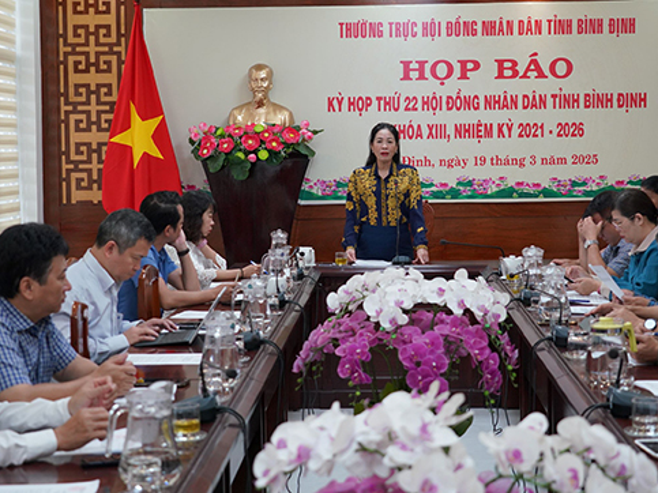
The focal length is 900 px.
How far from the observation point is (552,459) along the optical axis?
1.05 m

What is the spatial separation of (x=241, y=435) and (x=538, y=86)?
16.5 feet

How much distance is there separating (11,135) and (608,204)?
4.08m

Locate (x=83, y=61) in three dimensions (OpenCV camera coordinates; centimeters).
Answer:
(-179, -135, 666)

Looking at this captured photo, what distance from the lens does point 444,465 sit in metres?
1.03

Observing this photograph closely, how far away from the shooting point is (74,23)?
21.7 ft

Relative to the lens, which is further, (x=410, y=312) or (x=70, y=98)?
(x=70, y=98)

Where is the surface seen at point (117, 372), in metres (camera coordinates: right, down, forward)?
(-0.56, 0.33, 2.41)

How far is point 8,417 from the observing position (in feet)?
6.69

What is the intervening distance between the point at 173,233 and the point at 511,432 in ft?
10.3

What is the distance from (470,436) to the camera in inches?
170

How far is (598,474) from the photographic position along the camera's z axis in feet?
3.37

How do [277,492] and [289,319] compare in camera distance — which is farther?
[289,319]

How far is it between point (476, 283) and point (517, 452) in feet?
4.80

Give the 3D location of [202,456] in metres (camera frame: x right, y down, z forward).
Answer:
(-0.26, 0.43, 1.83)

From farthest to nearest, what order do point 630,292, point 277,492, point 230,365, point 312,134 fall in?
point 312,134, point 630,292, point 230,365, point 277,492

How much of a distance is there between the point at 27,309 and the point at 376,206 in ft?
10.4

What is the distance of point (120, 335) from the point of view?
3.06 meters

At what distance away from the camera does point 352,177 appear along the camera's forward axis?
5.38 metres

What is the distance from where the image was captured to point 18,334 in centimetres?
236

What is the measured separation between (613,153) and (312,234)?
232 cm

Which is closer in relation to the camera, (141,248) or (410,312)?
(410,312)

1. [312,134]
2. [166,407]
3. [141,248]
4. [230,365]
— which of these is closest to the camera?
[166,407]
